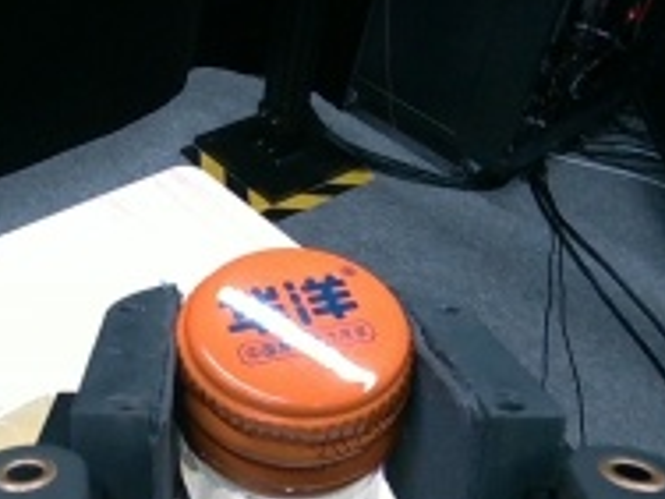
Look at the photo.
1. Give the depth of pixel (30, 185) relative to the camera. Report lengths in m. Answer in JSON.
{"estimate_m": 1.58}
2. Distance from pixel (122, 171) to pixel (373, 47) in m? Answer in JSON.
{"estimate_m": 0.70}
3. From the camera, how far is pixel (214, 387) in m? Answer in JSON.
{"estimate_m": 0.08}
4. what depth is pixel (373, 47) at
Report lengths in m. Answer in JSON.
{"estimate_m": 1.95}
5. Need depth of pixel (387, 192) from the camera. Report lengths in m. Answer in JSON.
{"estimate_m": 1.86}
